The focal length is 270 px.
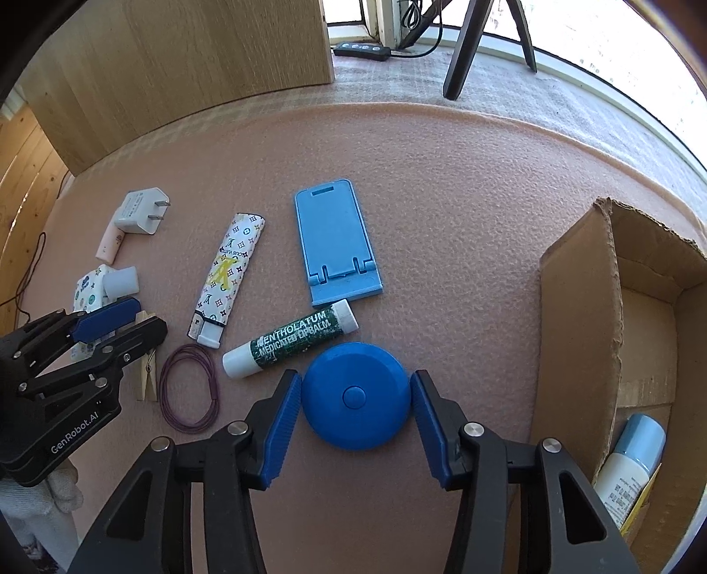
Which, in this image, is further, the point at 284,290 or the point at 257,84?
the point at 257,84

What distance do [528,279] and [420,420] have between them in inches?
3.84

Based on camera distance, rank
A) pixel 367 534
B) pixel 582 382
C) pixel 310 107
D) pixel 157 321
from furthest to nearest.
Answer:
1. pixel 310 107
2. pixel 157 321
3. pixel 367 534
4. pixel 582 382

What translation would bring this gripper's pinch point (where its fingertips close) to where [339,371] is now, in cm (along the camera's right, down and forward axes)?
(-0.8, -1.0, -1.8)

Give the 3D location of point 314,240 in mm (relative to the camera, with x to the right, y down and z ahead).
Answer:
(-22, -36, 144)

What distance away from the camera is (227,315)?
138 millimetres

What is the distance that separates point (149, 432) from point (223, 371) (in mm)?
83

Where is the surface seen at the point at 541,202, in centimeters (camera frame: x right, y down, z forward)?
(12.3, -6.9, 14.0)

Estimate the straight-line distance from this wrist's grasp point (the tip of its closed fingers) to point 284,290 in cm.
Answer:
6.1

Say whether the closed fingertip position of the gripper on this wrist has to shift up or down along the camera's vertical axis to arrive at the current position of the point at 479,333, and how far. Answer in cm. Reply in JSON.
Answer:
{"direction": "up", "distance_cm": 2.3}

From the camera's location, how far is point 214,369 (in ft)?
0.450

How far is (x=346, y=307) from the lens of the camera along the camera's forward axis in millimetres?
123

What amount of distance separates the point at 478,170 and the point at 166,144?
12.34 inches

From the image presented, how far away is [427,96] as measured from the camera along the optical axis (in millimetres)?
179

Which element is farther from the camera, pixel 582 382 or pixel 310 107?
pixel 310 107

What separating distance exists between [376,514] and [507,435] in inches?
3.05

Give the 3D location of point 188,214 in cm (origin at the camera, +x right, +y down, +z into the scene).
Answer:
(-12.5, -6.9, 17.0)

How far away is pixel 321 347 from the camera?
0.133m

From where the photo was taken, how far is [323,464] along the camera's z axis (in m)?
0.119

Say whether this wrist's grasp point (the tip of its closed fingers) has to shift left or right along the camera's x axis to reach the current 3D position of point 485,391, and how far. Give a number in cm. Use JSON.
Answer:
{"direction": "right", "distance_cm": 6.3}

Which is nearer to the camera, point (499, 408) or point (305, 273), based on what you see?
point (499, 408)

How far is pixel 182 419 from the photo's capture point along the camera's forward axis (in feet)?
0.431

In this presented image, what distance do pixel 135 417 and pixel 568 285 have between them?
269 millimetres

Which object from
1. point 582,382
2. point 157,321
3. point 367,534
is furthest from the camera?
point 157,321

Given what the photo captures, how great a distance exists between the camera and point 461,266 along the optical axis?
136mm

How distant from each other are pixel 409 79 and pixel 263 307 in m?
0.245

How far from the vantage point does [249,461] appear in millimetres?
64
